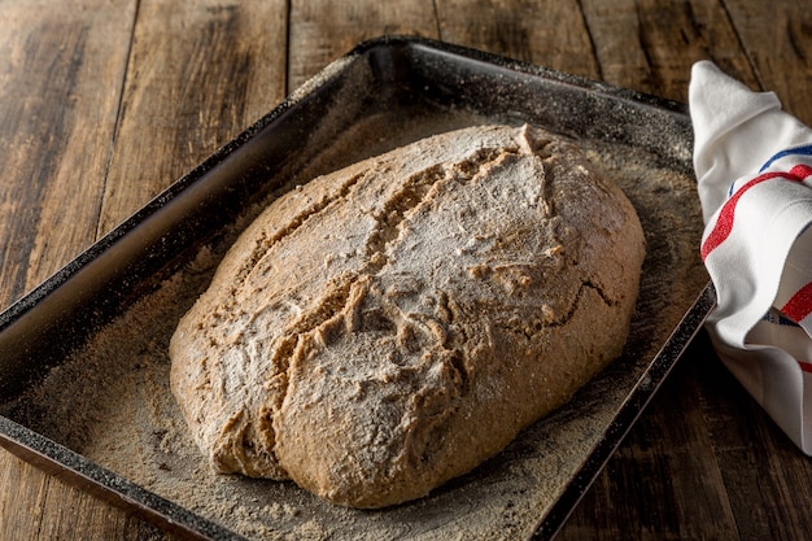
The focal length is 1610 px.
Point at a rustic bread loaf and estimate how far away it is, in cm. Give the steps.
Location: (407, 313)
Endpoints: (190, 426), (629, 204)
Apparent size = √((629 - 190)² + (426 - 204)²) = 492 px
Actual size ≈ 25.0 cm
Distance from the camera = focal length × actual size / apparent size = 1610 × 25.0 / 492 = 81.8 cm
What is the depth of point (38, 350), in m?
0.829
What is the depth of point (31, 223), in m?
0.986
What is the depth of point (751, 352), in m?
0.834
